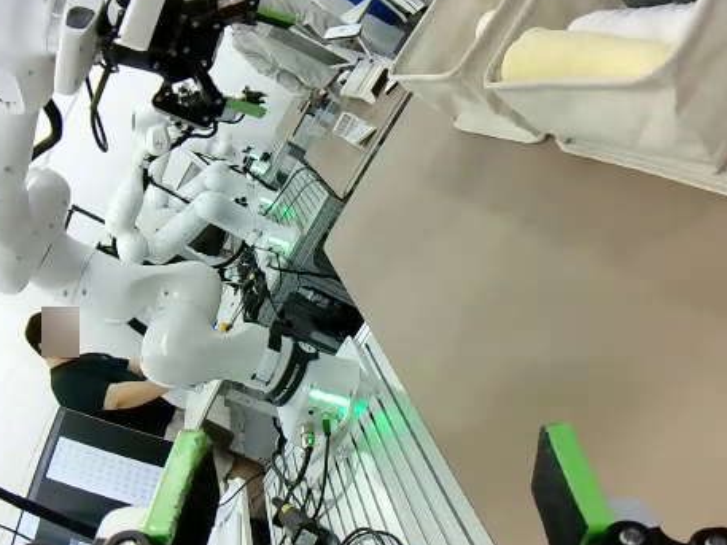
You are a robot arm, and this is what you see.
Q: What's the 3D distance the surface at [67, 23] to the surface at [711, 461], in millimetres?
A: 585 mm
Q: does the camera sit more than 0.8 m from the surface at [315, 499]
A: yep
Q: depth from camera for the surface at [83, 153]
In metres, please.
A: 4.445 m
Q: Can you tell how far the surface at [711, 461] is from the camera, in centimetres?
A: 28.8 cm
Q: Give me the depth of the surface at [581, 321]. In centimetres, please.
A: 44.7 cm
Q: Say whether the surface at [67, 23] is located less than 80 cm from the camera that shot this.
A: yep
